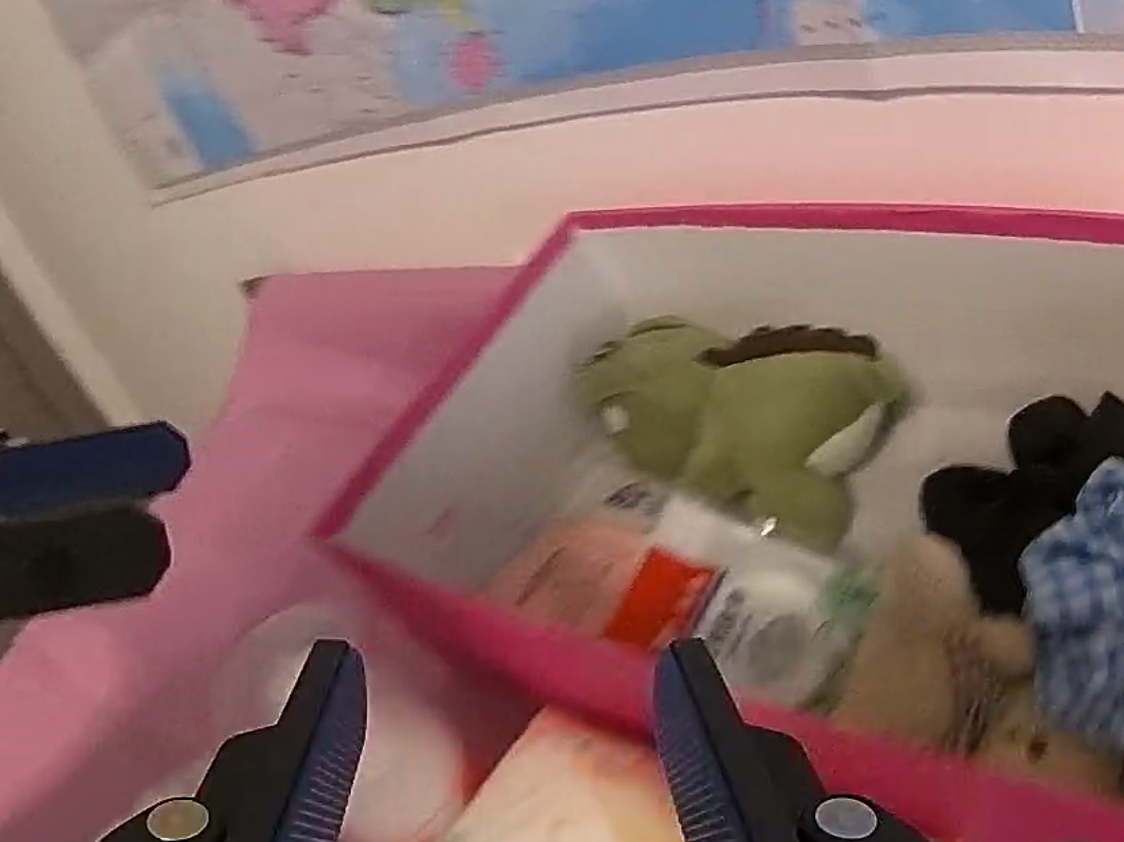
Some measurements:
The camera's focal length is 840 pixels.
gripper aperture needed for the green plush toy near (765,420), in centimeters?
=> 6.2
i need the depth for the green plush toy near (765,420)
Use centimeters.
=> 26.7
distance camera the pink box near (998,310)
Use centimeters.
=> 24.3
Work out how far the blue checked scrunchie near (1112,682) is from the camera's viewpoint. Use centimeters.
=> 14.3
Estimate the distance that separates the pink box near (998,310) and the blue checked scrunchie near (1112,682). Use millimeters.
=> 143
